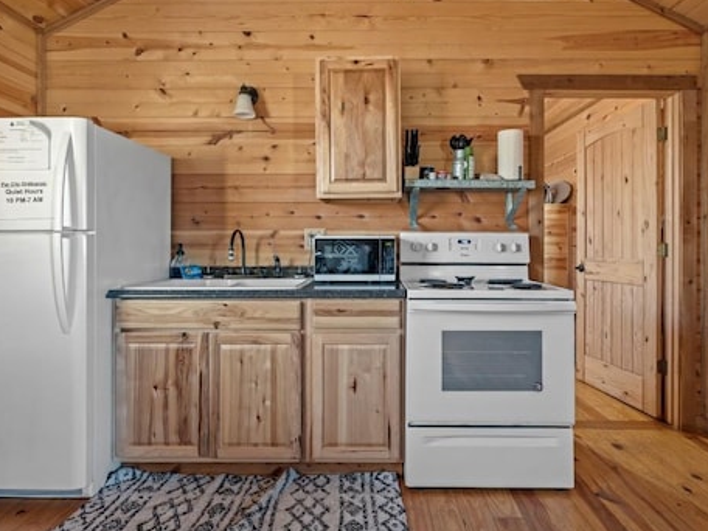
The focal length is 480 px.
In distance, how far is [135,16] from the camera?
299 cm

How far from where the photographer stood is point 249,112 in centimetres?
285

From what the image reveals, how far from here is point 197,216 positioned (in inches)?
119

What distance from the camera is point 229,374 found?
237 centimetres

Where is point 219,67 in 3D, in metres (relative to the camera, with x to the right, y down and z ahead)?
(-0.83, -1.23, 2.98)

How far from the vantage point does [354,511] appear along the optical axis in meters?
2.04

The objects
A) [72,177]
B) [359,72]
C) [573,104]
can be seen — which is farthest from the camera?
[573,104]

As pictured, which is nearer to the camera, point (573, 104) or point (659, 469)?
point (659, 469)

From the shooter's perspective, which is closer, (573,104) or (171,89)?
(171,89)

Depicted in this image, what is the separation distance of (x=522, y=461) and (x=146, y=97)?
2.93 meters

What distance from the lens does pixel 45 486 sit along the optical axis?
7.17ft

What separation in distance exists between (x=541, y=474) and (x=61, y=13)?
3.67m

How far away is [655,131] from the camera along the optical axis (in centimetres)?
295

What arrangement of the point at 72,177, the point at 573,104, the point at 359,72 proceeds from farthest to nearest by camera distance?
1. the point at 573,104
2. the point at 359,72
3. the point at 72,177

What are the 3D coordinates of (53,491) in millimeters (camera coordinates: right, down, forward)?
(-1319, 992, 2233)

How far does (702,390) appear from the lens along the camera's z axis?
2847 mm

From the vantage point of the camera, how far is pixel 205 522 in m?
2.01

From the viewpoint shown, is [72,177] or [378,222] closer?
[72,177]

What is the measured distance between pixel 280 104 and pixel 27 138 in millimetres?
1351

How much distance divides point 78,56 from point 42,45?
21 centimetres

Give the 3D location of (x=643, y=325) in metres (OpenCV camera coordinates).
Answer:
(1.90, 0.39, 3.08)

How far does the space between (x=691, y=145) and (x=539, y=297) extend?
1.64 metres

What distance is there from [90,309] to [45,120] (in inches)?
33.2
